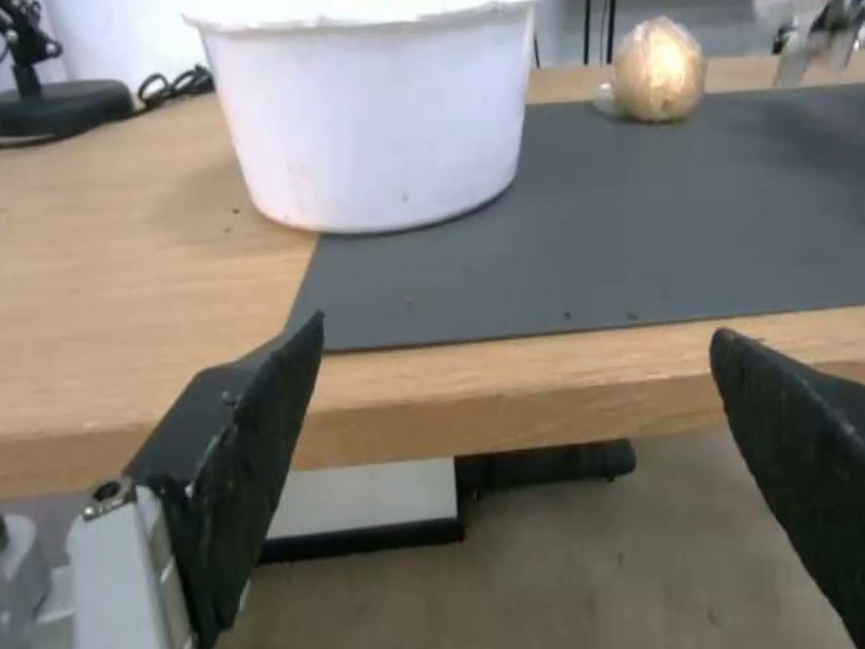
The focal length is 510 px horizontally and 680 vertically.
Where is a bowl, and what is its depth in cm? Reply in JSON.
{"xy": [373, 104], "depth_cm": 26.3}
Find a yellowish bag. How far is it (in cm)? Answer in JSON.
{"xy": [658, 69], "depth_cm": 45.6}
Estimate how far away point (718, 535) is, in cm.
116.0
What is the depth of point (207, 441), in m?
0.08
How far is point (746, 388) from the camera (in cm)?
11.2
